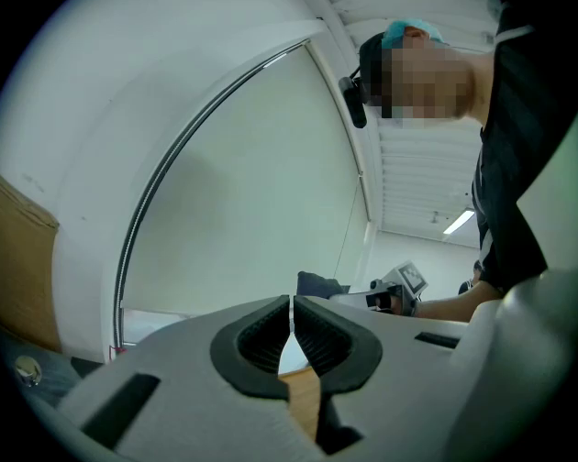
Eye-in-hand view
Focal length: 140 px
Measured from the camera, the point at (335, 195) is 123.7 centimetres away.
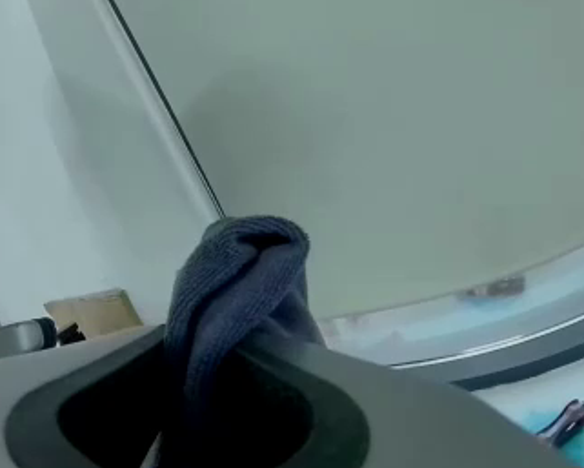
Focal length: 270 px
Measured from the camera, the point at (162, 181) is 47.7 centimetres away.
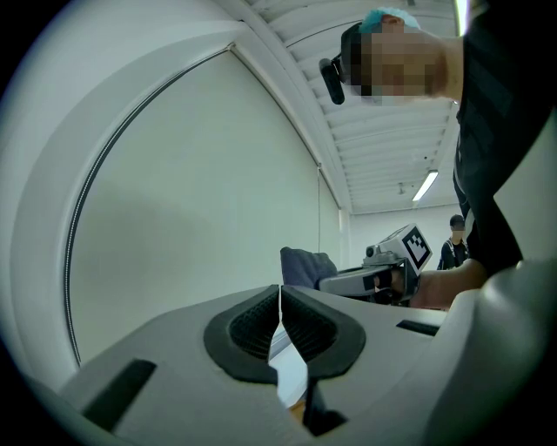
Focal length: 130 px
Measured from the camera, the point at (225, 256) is 49.6 centimetres away.
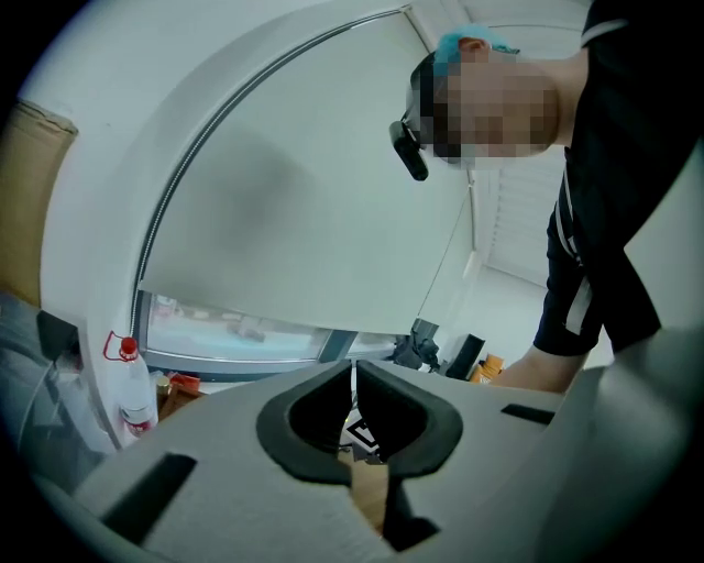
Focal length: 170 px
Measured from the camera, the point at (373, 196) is 62.1 centimetres away.
